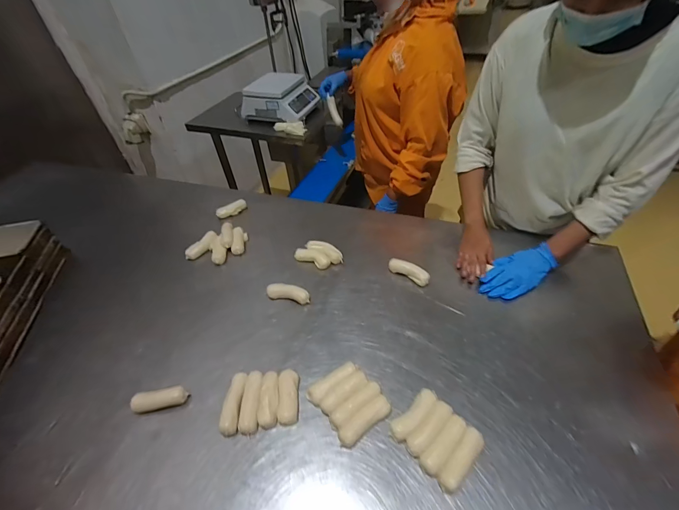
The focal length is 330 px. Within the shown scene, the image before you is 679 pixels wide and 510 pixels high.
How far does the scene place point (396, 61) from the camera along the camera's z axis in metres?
0.996

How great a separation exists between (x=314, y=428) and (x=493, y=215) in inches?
31.26

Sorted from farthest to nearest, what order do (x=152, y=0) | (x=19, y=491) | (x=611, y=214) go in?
(x=152, y=0), (x=611, y=214), (x=19, y=491)

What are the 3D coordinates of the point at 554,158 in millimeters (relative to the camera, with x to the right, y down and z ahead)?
(515, -232, 785)

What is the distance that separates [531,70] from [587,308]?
576 mm

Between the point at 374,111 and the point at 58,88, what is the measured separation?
6.076 ft

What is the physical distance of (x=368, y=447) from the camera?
1.915 feet

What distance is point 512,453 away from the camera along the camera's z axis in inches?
22.46

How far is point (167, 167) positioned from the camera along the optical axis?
2.010m

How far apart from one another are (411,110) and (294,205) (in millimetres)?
492

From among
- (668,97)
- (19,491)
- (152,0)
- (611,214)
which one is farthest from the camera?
(152,0)

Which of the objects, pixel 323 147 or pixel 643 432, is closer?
pixel 643 432

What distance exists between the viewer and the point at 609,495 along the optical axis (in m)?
0.514

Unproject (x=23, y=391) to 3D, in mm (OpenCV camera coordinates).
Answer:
(-764, 329, 789)

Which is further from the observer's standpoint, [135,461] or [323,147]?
[323,147]

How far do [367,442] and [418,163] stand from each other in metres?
0.841

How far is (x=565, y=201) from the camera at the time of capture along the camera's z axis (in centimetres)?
82.8

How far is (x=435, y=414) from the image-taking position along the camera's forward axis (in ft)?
1.955

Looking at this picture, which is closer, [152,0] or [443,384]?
[443,384]

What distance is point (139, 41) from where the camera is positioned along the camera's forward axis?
1.577m

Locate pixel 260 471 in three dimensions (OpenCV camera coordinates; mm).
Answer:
(-140, 382, 577)

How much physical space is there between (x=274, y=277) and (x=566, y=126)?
0.805 meters

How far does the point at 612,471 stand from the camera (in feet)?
1.827
